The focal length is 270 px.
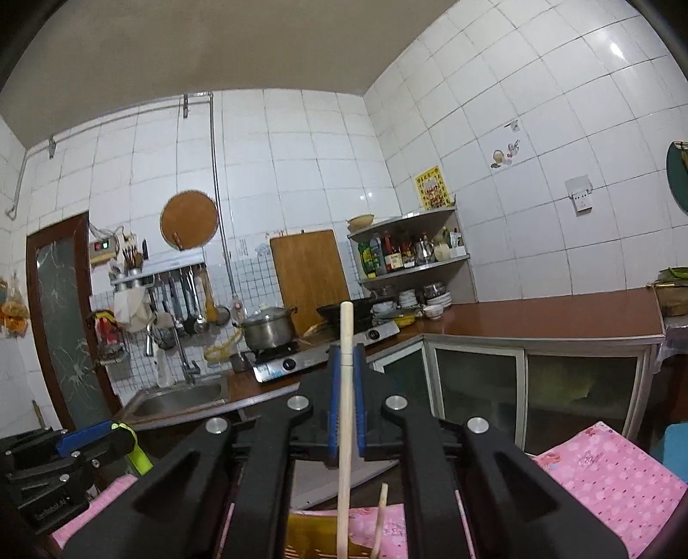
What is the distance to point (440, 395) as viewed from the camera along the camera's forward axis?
122.4cm

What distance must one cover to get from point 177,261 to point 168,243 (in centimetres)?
15.2

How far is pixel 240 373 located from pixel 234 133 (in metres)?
1.54

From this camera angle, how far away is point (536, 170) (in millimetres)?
1016

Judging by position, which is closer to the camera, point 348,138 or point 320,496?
point 320,496

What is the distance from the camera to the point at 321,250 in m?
1.69

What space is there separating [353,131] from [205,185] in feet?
4.15

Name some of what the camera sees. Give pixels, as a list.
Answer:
- holder (310, 534)

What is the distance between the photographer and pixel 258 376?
0.96 meters

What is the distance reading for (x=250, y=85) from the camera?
1.52 metres

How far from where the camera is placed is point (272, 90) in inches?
65.06

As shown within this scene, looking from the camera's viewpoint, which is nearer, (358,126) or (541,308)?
(541,308)

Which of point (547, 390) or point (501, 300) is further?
point (501, 300)

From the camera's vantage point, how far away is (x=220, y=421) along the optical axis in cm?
6.4

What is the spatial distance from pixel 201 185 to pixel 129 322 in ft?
3.00

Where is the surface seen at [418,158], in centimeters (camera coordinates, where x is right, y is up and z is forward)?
(53.9, 90.4, 173.6)

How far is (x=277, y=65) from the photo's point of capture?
4.545 ft

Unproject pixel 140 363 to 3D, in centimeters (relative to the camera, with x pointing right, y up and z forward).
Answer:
(-117.1, -46.4, 112.9)
